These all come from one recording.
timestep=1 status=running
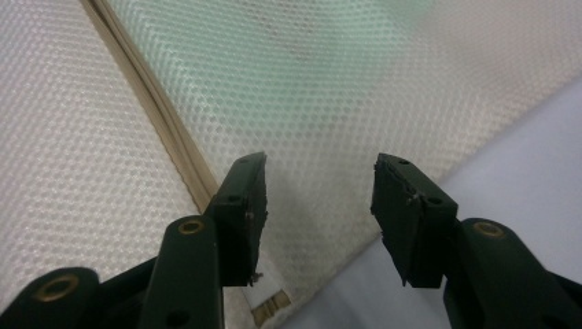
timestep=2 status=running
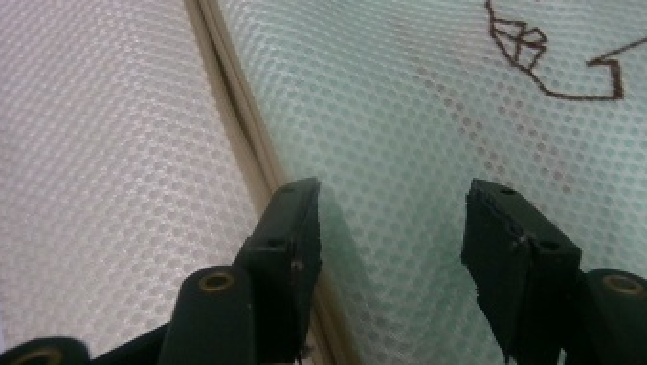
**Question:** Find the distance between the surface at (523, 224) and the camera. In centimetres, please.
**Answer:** 7.5 cm.

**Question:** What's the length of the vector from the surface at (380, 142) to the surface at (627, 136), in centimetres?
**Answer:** 8.3 cm.

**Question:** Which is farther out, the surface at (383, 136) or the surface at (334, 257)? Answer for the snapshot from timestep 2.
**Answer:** The surface at (383, 136).

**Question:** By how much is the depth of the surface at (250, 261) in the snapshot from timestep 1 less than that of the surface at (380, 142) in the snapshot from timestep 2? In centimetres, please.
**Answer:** 6.2 cm.

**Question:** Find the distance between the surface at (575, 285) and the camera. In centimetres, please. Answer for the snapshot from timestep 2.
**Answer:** 6.6 cm.

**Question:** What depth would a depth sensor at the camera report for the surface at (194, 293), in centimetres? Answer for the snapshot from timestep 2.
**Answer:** 6.8 cm.

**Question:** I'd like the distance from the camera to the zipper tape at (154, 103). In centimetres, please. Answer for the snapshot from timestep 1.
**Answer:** 14.7 cm.

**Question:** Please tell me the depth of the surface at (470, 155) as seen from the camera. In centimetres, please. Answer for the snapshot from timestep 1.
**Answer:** 14.2 cm.

